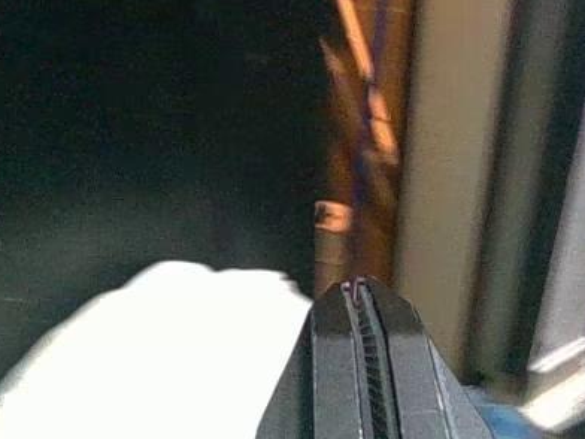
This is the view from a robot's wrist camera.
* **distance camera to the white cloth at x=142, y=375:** 30.1 centimeters
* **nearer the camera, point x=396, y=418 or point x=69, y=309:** Point x=396, y=418
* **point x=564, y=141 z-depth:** 98.5 centimeters
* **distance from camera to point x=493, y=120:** 95.0 centimeters
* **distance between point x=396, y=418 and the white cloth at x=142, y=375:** 25.0 centimeters
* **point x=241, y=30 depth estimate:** 38.9 centimeters
